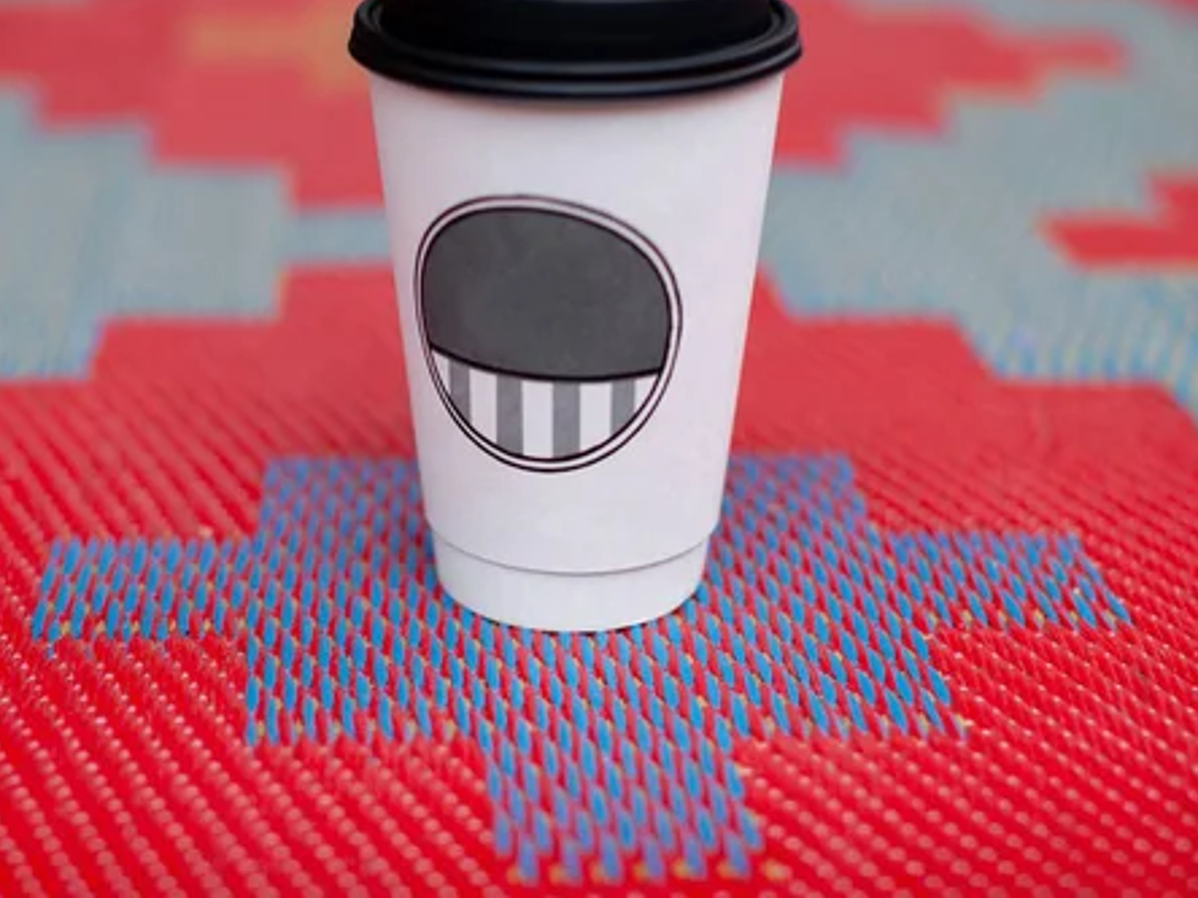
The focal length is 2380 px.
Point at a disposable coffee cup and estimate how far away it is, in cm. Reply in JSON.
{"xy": [573, 252], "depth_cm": 49.7}
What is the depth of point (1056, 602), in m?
0.556
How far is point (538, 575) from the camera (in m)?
0.538
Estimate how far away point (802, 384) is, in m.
0.670
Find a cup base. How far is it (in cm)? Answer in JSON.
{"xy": [567, 591], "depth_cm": 54.0}
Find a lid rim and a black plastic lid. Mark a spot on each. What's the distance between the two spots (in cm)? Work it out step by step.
Lid rim: pixel (576, 74), depth ~ 47.6 cm
Black plastic lid: pixel (573, 14), depth ~ 47.4 cm
Difference across the image ~ 1.2 cm
Depth difference = 47.6 - 47.4 = 0.2 cm
Straight-line distance = sqrt(difference across the image**2 + depth difference**2) = sqrt(1.2**2 + 0.2**2) = 1.2 cm
